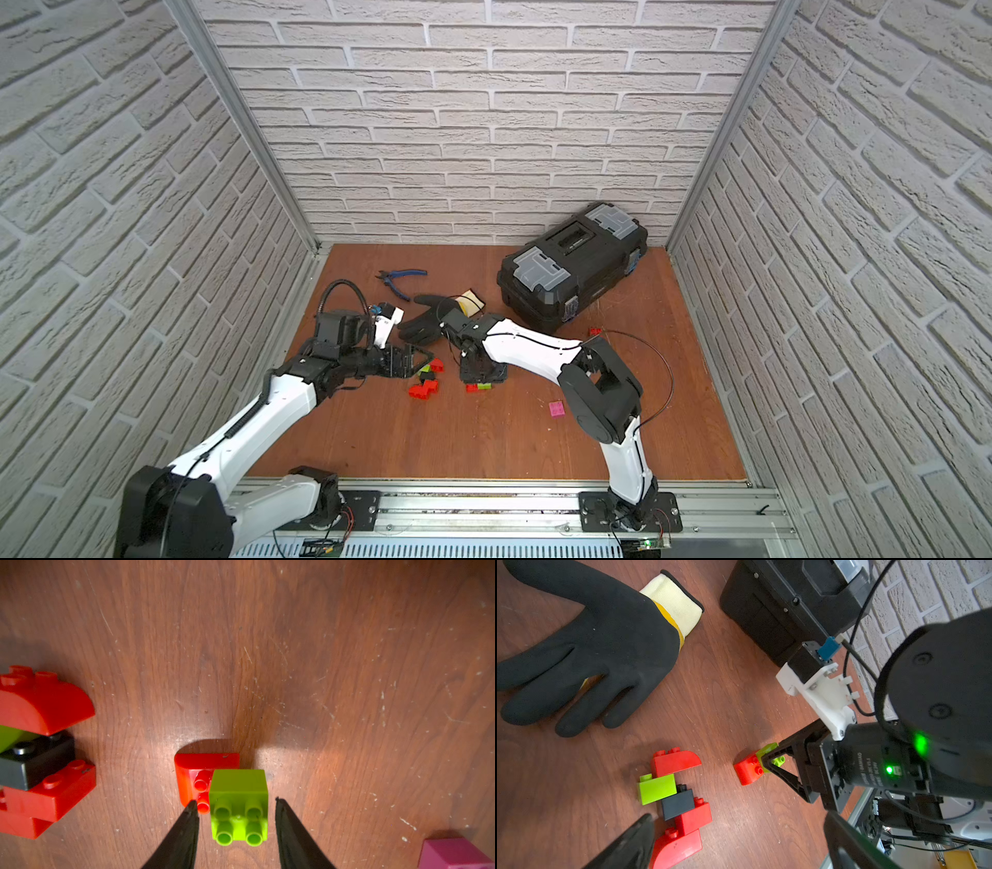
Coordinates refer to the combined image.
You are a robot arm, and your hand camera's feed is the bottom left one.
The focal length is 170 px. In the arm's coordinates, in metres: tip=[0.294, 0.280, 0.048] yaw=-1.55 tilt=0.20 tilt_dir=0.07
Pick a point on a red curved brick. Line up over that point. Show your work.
Red curved brick: at (193, 771)
Spot straight below the gripper: (239, 810)
Offset right in the image: about -0.031 m
Offset up in the image: about 0.009 m
Image right, in the arm's axes = (cos(yaw), sin(yaw)) = (cos(-1.55), sin(-1.55)) = (0.021, -1.000)
Image up, in the arm's axes = (-sin(yaw), cos(yaw)) = (1.000, 0.021)
Move = offset right * image right + offset up * image up = -0.031 * (0.021, -1.000) + 0.009 * (1.000, 0.021) = (0.008, 0.031) m
Target = tip + move = (0.294, 0.280) + (0.008, 0.031) = (0.302, 0.311) m
Length of the move = sqrt(0.008^2 + 0.031^2) = 0.032 m
Lined up already (within 0.02 m)? 0.032 >= 0.02, so no
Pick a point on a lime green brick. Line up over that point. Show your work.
Lime green brick: at (238, 801)
Spot straight below the gripper: (239, 810)
Offset right in the image: about -0.001 m
Offset up in the image: about 0.010 m
Image right, in the arm's axes = (cos(yaw), sin(yaw)) = (cos(-1.55), sin(-1.55)) = (0.021, -1.000)
Image up, in the arm's axes = (-sin(yaw), cos(yaw)) = (1.000, 0.021)
Move = offset right * image right + offset up * image up = -0.001 * (0.021, -1.000) + 0.010 * (1.000, 0.021) = (0.010, 0.001) m
Target = tip + move = (0.294, 0.280) + (0.010, 0.001) = (0.304, 0.281) m
Length of the move = sqrt(0.010^2 + 0.001^2) = 0.010 m
Lined up already (within 0.02 m)? 0.010 < 0.02, so yes
